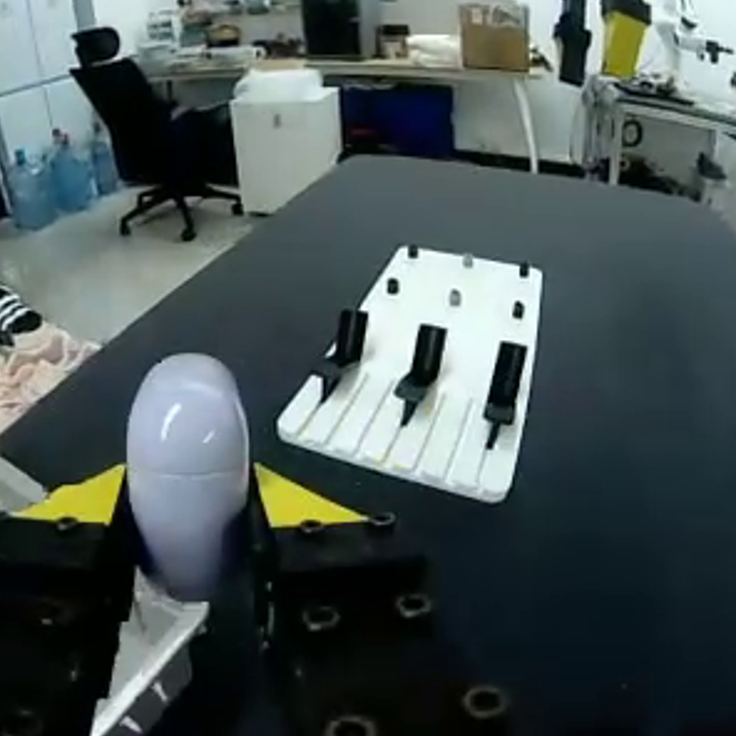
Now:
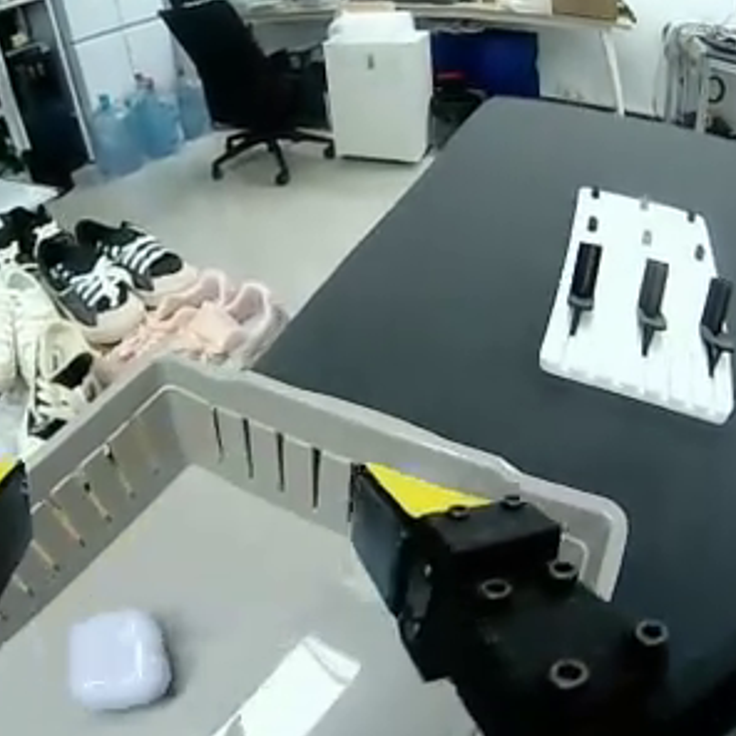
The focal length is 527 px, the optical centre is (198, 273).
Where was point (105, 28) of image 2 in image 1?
[25, 83]
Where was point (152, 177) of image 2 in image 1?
[64, 232]
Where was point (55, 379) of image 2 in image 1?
out of view
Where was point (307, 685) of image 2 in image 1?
out of view
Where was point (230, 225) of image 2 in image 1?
[141, 279]
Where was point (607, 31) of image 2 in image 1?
[520, 82]
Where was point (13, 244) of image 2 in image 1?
out of view
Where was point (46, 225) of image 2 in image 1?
out of view
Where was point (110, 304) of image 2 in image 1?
out of view
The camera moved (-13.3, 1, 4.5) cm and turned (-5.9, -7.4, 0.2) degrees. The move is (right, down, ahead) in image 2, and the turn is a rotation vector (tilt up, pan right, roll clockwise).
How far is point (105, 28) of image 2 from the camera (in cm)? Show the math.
In image 1: (25, 83)
Lens distortion: too large to triangulate
Depth by eye ≈ 310.1 cm
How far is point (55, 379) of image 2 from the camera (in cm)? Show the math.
In image 1: out of view, so can't triangulate
Depth by eye ≈ 60.1 cm
